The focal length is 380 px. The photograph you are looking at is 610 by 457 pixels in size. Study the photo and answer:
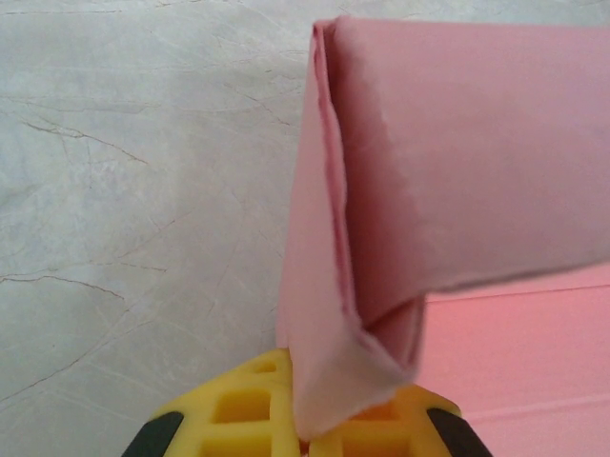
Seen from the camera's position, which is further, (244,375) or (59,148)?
(59,148)

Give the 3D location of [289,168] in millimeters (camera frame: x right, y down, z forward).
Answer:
(-4, -26, 159)

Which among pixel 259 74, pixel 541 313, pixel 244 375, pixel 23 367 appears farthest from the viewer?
pixel 259 74

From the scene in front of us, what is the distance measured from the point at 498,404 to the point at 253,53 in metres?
0.179

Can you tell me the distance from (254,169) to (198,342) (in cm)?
7.1

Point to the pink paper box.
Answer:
(457, 162)

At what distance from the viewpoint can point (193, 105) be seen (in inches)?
6.46

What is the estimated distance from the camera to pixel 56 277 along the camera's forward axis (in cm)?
13.2

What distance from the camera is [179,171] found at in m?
0.152

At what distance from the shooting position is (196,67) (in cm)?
17.1

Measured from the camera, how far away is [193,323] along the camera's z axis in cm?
13.3

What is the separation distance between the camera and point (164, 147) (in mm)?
155

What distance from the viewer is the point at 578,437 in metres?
0.132

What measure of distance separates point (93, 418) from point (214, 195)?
87mm

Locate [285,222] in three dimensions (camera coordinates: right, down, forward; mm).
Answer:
(-6, -3, 150)

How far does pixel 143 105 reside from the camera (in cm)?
16.1

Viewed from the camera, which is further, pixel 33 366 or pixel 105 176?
pixel 105 176

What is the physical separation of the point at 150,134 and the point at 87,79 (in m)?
0.040
